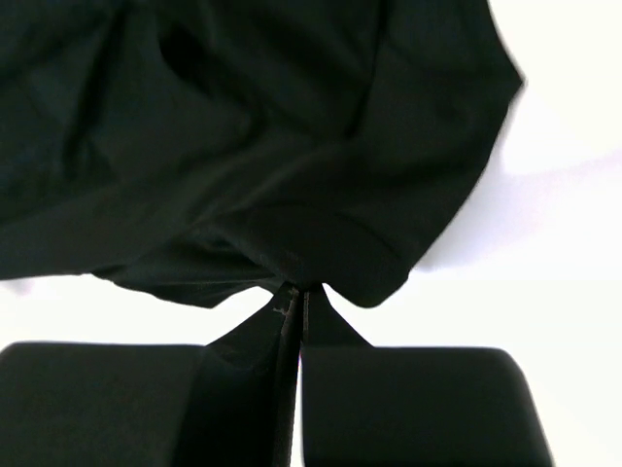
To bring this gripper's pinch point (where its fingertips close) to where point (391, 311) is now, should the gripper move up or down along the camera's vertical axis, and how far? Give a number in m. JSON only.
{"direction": "down", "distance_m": 0.035}

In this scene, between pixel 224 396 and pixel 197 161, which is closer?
pixel 224 396

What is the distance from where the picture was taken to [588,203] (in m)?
0.187

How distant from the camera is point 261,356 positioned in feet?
0.230

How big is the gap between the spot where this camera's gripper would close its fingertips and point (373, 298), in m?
0.068

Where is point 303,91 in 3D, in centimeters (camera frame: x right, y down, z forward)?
(-0.9, -8.1, 22.1)

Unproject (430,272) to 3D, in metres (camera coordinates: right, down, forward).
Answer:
(0.067, 0.026, 0.233)

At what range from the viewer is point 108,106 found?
28.7 cm

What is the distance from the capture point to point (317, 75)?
0.219m

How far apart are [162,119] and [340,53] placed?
133 millimetres

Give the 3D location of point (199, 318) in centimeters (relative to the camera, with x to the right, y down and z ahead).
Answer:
(-10.5, 7.7, 33.3)

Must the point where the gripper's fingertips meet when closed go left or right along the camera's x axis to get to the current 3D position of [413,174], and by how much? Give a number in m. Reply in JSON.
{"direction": "right", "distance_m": 0.057}

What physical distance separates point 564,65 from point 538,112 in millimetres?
22

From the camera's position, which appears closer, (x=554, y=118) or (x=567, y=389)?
(x=554, y=118)

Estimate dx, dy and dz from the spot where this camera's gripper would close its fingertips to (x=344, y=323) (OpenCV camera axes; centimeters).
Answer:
(1.2, 0.4, -5.5)

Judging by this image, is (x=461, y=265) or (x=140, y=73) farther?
(x=140, y=73)

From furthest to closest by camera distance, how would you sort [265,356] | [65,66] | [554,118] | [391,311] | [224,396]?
[65,66] → [391,311] → [554,118] → [265,356] → [224,396]

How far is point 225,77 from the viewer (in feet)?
0.790

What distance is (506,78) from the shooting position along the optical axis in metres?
0.187

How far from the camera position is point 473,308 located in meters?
0.228

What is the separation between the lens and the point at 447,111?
19.8 cm

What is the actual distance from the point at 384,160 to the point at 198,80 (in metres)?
0.135

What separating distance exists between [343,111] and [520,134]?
0.094 metres

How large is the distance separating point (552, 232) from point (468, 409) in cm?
20.1

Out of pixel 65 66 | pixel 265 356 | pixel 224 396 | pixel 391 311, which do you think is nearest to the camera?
pixel 224 396

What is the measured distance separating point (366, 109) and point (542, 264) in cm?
12.8

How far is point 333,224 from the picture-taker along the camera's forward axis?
0.688 feet
